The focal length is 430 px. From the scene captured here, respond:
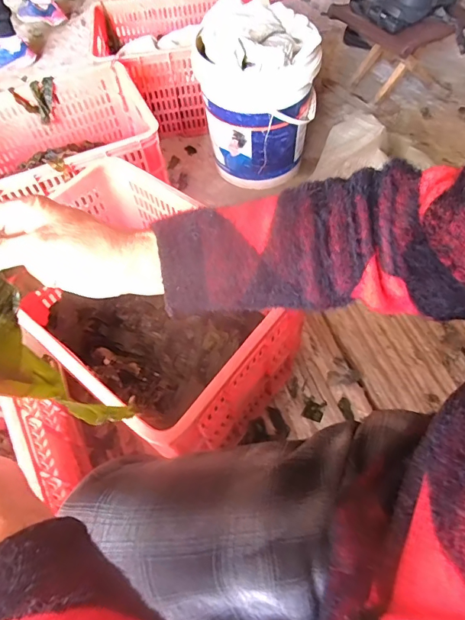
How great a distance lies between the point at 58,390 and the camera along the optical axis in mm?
443

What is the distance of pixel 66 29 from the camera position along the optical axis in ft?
6.264

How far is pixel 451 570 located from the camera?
22.5 cm

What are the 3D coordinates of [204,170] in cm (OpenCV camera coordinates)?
(-8.9, -44.4, 134.5)

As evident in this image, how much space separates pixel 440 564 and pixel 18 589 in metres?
0.214

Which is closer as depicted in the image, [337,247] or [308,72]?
[337,247]

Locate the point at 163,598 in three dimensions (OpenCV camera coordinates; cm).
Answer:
(-5.3, 22.2, 35.7)

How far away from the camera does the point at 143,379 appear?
2.889ft

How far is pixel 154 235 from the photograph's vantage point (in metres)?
0.318

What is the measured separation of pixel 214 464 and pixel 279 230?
217 mm

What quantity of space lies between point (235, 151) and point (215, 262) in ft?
3.126

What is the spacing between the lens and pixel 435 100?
1.547 meters

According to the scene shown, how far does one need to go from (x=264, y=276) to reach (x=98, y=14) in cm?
149.8

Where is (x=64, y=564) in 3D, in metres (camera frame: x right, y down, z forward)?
(-0.090, 0.136, 0.247)

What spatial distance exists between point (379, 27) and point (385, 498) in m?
1.414

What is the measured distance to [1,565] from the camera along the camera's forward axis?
0.782ft

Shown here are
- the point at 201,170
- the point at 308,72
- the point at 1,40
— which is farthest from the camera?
the point at 1,40

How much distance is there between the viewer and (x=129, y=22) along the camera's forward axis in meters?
1.462

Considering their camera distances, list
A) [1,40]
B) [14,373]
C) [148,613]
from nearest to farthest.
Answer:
[148,613], [14,373], [1,40]

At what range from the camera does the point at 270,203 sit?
34.4 centimetres

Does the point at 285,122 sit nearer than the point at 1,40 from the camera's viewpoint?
Yes

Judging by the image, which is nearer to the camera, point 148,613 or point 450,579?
point 450,579

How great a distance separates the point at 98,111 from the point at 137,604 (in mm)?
1298
